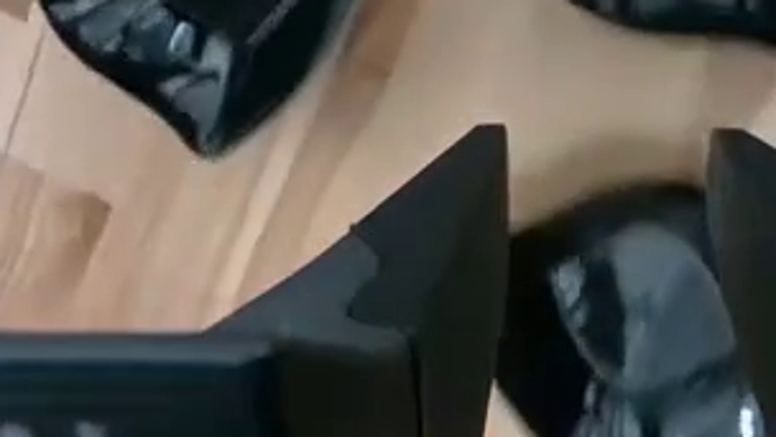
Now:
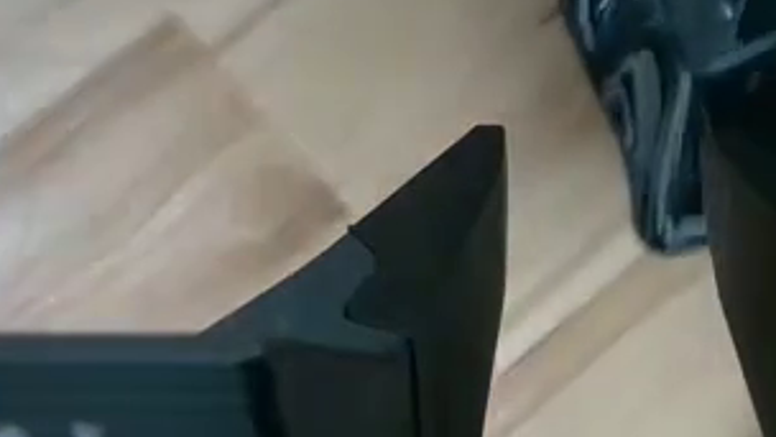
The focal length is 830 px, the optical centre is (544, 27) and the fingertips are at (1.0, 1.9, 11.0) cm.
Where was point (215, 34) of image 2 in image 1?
[2, 143]
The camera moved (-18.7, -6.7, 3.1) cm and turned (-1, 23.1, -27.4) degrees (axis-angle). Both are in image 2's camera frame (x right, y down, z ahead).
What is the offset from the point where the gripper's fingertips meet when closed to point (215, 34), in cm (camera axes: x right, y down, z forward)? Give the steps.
In image 1: (2, 143)
Lens distortion: small
Corrected for the turn = (2, 143) rotated by (1, -23.1, 27.4) degrees = (-668, -319)
Parallax in x = -668 − 215 = -883 px
Pixels from centre = -668 − 544 = -1212 px
Depth = (focal length × move right − pixels from centre × move ahead) / parallax = (830 × (-18.7) − (-1212) × 3.1) / (-883) = (-15521 − (-3757.2)) / (-883) = -11763.8 / (-883) = 13.3 cm
Right of the camera = (x − centre x) × depth / focal length = (215 − 544) × 13.3 / 830 = -5.3 cm
Down from the camera = (y − centre y) × depth / focal length = (34 − 27) × 13.3 / 830 = 0.1 cm
Offset = (right, down, depth) − fingertips = (-5.3, 0.1, 13.3) − (1.0, 1.9, 11.0) = (-6.3, -1.8, 2.3) cm
Would the fingertips close on that exact spot? no
